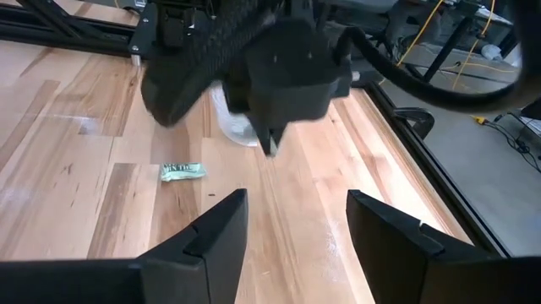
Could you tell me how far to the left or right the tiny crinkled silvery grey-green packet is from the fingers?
10.7 cm left

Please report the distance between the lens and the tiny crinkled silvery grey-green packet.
29.1 cm

